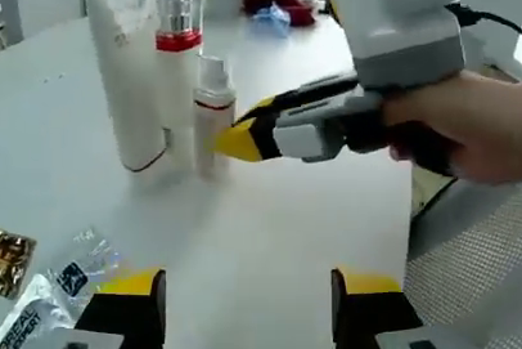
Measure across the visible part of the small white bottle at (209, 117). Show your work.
Physical size ≈ 3.2 cm
Edges: (194, 117), (234, 117)
Apparent size = 234 - 194 = 40 px
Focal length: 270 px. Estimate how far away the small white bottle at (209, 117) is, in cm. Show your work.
Depth = focal length · physical size / apparent size = 270 · 3.2 / 40 = 21.6 cm
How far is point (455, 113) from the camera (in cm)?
10.6
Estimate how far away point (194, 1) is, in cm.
19.4
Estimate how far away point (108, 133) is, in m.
0.308
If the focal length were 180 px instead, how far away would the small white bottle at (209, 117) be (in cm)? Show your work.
Depth = focal length · physical size / apparent size = 180 · 3.2 / 40 = 14.4 cm
